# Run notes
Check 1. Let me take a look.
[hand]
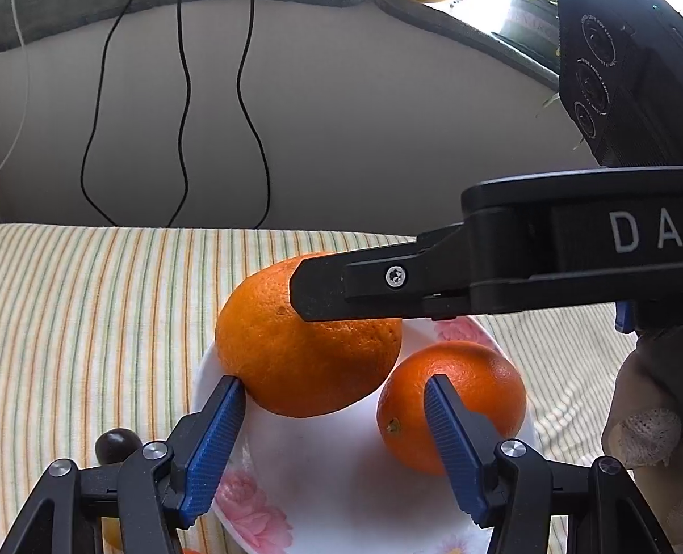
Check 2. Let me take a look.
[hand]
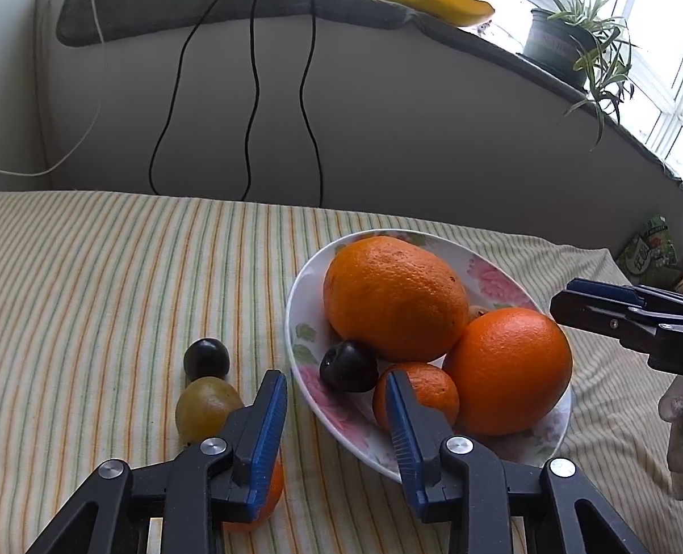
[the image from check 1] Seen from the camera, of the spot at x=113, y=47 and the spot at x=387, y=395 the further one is the spot at x=113, y=47.
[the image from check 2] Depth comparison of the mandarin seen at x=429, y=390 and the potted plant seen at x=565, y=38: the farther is the potted plant.
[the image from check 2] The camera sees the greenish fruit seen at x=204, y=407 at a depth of 0.128 m.
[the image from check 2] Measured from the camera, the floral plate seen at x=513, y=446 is 0.149 m away.
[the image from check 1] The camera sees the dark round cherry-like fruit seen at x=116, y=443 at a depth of 0.114 m.
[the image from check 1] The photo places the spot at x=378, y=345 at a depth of 0.114 m.
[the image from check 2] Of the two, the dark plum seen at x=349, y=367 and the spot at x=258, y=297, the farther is the spot at x=258, y=297.
